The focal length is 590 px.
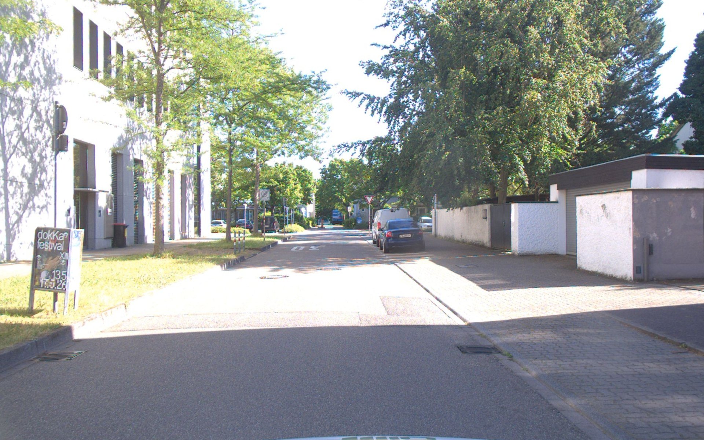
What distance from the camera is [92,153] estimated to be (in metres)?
25.2

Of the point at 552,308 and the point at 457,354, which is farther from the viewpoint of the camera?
the point at 552,308

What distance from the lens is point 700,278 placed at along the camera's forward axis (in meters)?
12.9

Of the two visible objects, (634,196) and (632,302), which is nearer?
(632,302)

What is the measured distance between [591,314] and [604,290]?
102 inches

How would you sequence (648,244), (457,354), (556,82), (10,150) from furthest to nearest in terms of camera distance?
(556,82), (10,150), (648,244), (457,354)

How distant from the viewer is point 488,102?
2485cm

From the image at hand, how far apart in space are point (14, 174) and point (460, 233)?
67.9 feet

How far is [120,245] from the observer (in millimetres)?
27189

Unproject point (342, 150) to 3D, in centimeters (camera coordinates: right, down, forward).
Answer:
(-61, -253, 2373)

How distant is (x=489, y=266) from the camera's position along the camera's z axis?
17.5 meters

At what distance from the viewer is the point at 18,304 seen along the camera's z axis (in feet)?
30.8

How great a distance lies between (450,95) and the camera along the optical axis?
21788 millimetres

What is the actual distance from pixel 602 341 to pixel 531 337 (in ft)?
2.76

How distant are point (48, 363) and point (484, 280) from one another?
32.4 feet

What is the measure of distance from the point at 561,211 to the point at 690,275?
27.5 feet

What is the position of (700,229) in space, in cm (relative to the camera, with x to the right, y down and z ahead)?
(749, 27, 1294)

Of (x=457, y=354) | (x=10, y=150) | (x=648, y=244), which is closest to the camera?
(x=457, y=354)

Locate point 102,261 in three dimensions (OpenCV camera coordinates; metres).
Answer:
(-7.79, 1.31, 18.04)

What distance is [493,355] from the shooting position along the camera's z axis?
6.86 metres

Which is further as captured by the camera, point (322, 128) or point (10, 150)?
point (322, 128)

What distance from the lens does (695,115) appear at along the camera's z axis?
2593 centimetres

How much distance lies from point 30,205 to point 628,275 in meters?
18.2
